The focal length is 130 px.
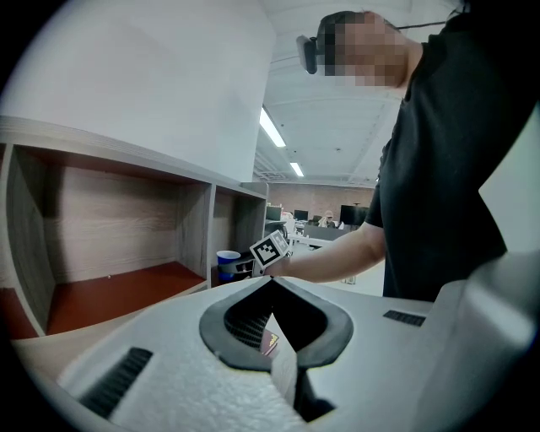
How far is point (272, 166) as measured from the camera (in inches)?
167.88

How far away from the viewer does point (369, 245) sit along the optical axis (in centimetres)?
27.0

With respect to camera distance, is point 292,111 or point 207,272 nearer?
point 207,272

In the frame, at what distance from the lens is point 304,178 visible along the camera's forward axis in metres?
4.544

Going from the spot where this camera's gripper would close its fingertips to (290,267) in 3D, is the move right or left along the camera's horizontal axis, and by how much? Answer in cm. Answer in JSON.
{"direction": "right", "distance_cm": 4.7}

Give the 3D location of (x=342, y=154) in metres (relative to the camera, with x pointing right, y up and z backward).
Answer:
(1.996, 1.633, -3.000)

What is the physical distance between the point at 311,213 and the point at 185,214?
4481mm

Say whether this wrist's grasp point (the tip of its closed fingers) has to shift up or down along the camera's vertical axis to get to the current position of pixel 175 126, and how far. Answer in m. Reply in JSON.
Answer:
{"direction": "up", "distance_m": 0.274}

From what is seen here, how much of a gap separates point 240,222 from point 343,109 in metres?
2.435

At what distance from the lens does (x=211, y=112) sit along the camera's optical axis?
32.4cm

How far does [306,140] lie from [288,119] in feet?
2.630

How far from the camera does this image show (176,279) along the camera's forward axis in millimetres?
216

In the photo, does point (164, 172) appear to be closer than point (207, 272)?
Yes

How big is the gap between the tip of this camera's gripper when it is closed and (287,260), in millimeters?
233

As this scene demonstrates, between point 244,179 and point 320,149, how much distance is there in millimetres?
3242

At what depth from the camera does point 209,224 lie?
0.243m

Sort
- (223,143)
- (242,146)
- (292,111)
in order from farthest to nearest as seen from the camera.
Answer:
(292,111), (242,146), (223,143)

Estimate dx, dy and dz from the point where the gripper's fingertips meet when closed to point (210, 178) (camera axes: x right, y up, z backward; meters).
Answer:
(-0.126, 0.126, -0.125)

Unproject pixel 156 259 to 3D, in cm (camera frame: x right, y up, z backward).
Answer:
(-28.2, -11.2, -24.5)

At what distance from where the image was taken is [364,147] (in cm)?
237.9

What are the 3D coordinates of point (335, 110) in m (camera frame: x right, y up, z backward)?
(1.093, 1.745, -1.621)

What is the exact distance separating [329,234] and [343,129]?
210.7 cm

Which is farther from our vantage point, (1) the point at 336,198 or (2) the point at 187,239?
(1) the point at 336,198

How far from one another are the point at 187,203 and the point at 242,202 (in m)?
0.260

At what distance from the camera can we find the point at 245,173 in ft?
1.813

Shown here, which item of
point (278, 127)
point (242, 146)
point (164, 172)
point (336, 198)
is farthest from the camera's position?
point (336, 198)

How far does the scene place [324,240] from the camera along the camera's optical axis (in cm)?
222.0
